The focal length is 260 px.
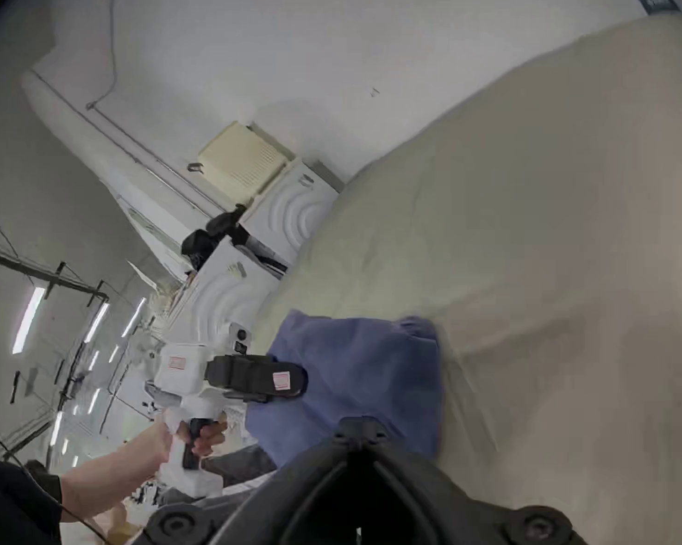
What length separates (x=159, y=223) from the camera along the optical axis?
227.5 centimetres

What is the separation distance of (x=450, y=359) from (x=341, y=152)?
1.47m

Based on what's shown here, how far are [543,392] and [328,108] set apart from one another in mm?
1456

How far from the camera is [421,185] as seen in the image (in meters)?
0.48

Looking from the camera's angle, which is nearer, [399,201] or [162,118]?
[399,201]

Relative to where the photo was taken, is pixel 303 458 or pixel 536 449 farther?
pixel 536 449

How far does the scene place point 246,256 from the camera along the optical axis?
1.23 metres

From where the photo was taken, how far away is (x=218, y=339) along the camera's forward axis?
307 millimetres

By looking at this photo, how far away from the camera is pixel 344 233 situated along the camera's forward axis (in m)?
0.71

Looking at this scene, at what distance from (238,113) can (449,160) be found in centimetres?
161.5

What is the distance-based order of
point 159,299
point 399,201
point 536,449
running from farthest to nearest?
point 159,299 → point 399,201 → point 536,449

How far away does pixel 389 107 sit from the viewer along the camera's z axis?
41.57 inches

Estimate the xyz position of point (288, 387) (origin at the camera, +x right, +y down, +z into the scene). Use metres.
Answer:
(-0.055, 0.115, 0.245)

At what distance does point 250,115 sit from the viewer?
4.830 feet

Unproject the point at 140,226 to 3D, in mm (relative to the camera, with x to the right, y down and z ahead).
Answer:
(-2390, -622, 2549)

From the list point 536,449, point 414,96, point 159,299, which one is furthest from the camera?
point 159,299

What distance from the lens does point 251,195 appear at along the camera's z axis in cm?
144.4

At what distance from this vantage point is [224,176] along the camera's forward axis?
140.9cm

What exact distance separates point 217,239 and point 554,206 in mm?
1312

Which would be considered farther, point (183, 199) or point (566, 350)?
point (183, 199)

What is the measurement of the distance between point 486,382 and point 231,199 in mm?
1743

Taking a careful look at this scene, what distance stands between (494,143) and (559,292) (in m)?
0.32

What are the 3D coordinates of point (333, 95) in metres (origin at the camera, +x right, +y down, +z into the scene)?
(-0.052, -0.887, 1.134)
